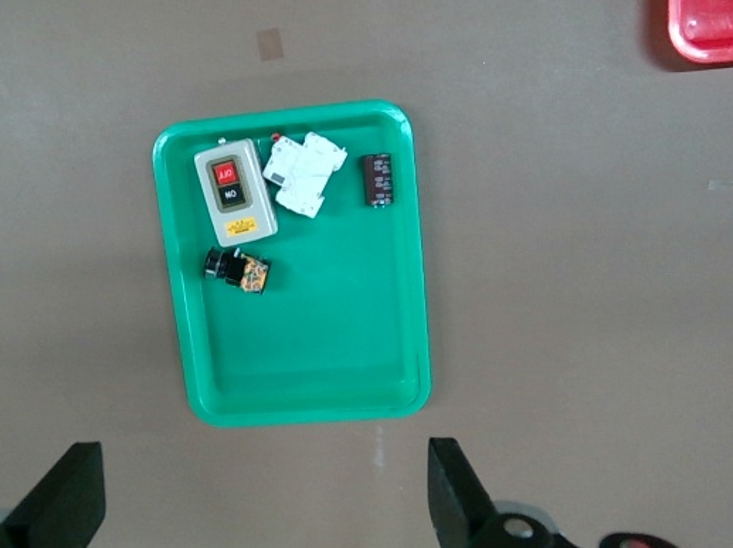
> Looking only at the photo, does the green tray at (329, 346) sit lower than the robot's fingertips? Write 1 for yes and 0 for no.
0
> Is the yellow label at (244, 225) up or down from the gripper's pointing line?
up
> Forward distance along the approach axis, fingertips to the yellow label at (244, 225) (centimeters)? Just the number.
38.4
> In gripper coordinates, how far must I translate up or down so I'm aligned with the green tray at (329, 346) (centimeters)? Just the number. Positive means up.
-9.1
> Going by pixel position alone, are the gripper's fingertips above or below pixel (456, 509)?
above
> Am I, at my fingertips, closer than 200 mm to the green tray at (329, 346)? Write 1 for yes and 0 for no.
0
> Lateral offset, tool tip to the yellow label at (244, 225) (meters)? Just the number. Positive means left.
0.049
